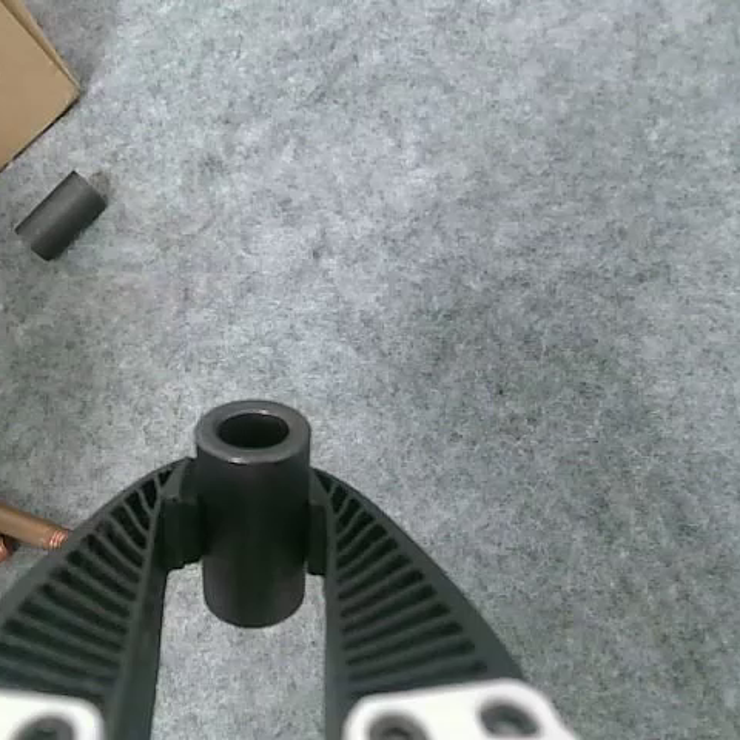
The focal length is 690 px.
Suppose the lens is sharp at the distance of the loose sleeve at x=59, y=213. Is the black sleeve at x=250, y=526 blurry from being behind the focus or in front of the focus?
in front of the focus
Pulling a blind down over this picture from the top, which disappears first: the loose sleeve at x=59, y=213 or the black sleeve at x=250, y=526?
the loose sleeve
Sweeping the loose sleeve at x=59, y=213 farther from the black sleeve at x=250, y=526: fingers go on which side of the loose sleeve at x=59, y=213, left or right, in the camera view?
right
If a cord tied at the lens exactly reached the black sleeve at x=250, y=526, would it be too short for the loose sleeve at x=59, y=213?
yes
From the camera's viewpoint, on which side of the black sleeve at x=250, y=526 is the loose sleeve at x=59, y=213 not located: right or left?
right
